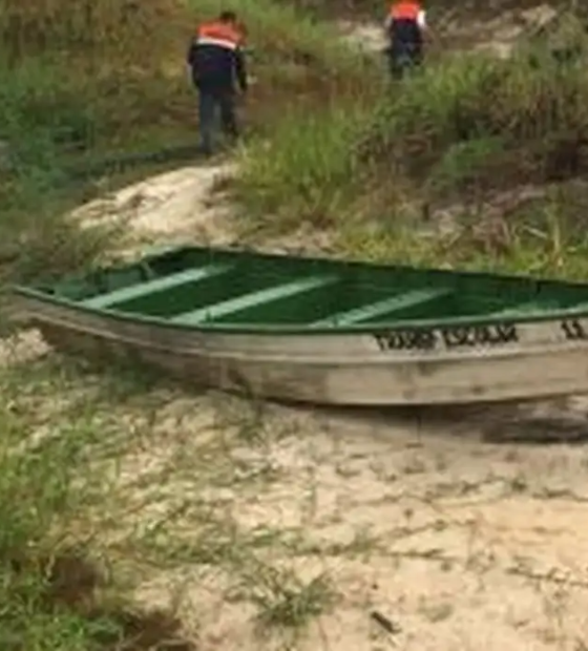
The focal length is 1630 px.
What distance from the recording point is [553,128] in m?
10.5

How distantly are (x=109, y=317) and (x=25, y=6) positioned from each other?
1097cm

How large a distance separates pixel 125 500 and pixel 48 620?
125cm

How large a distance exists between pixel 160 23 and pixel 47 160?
5.46 m

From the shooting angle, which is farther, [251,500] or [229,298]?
[229,298]

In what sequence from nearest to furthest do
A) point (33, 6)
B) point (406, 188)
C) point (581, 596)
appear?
point (581, 596) → point (406, 188) → point (33, 6)

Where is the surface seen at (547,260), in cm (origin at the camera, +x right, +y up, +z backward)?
(137, 35, -880)

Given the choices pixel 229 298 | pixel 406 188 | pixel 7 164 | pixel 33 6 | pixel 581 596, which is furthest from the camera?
pixel 33 6

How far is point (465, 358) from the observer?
683cm

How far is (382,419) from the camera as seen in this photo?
7.36 metres

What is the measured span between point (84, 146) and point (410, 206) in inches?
218

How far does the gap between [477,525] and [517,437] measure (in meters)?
0.94

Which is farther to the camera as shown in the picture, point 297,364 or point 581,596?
point 297,364

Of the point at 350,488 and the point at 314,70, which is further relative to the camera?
the point at 314,70

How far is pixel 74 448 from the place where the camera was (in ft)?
22.6

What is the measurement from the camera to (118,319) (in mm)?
8039

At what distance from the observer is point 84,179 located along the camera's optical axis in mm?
13617

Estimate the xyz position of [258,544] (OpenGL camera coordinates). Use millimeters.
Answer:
(-132, -821, -6117)

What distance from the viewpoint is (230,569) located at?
19.5 ft

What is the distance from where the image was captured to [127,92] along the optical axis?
1688cm

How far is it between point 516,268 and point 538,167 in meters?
1.63

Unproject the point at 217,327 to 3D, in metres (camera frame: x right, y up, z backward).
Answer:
(-0.35, -0.01, -7.58)

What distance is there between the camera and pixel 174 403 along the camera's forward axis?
7.81 meters
